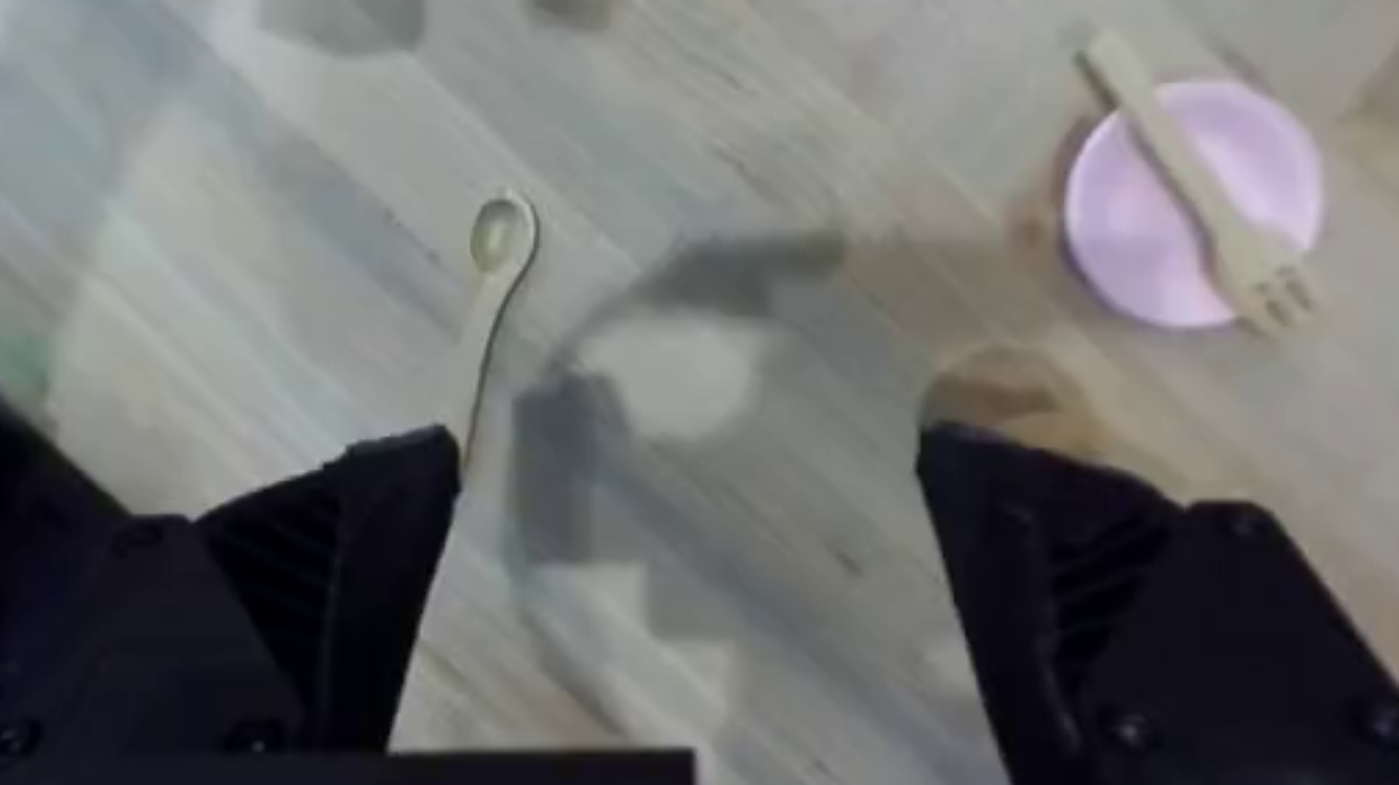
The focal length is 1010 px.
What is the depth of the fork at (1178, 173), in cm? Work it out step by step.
Physical span ≈ 11.0 cm
Opposite edges: (1085, 60), (1301, 322)
Span in pixels = √((1301 - 1085)² + (322 - 60)²) = 340 px
Depth = focal length · physical span / span in pixels = 1010 · 11.0 / 340 = 32.7 cm
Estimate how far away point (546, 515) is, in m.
0.365
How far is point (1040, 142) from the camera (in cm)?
34.0
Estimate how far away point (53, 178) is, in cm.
36.6
